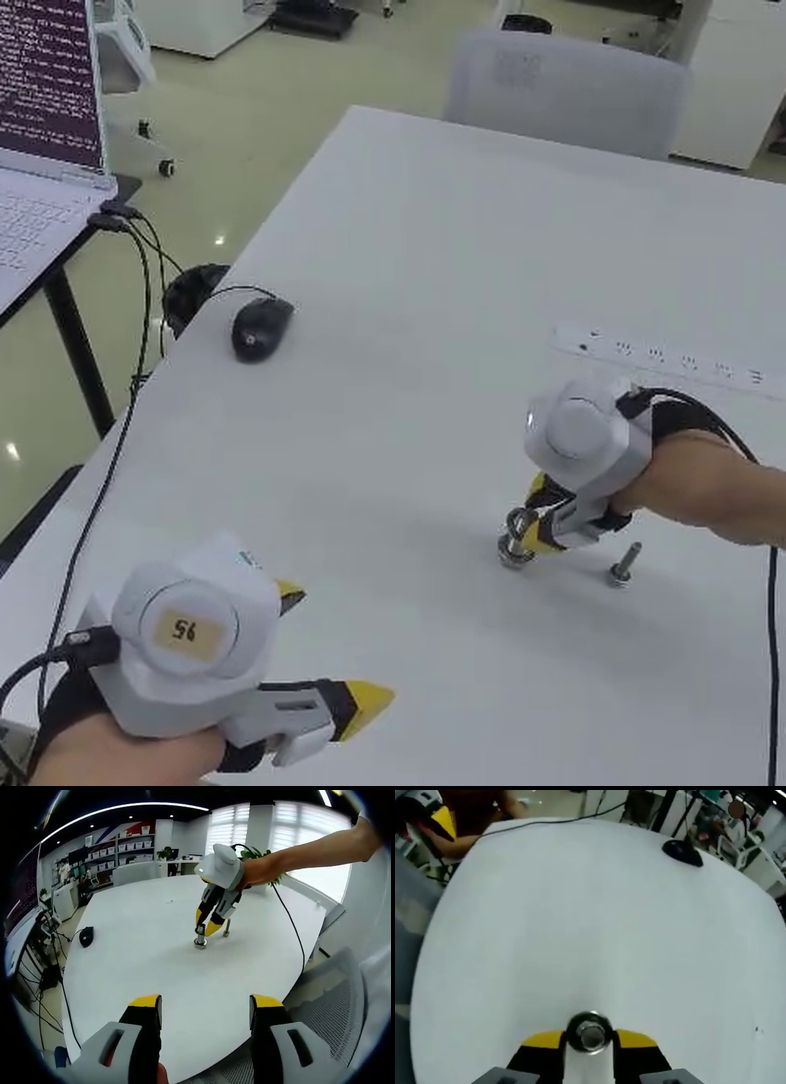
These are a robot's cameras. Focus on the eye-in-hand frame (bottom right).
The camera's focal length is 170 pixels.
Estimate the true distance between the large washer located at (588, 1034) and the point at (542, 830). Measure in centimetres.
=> 37.7 centimetres
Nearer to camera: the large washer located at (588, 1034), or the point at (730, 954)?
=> the large washer located at (588, 1034)
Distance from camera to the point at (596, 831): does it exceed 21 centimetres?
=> yes
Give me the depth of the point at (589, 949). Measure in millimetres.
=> 199 millimetres
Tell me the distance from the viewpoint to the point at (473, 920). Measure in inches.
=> 7.7 inches
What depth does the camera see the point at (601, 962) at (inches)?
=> 7.6 inches
